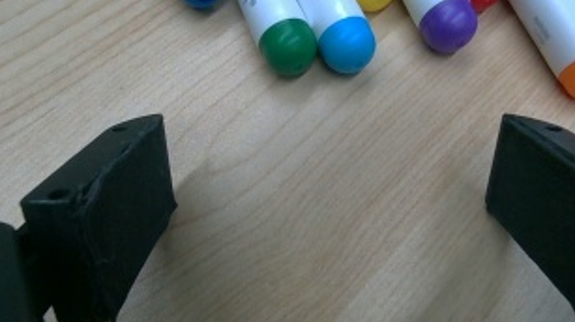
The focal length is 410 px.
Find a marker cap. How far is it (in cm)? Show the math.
Pixel: (349, 42)
Edge pixels: (324, 58), (373, 33)
Size in the image = √((373 - 324)² + (58 - 33)²) = 55 px
True size ≈ 1.4 cm
Depth = focal length × true size / size in the image = 410 × 1.4 / 55 = 10.4 cm
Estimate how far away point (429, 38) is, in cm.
11.5
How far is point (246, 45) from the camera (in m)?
0.12
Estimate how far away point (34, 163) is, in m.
0.10
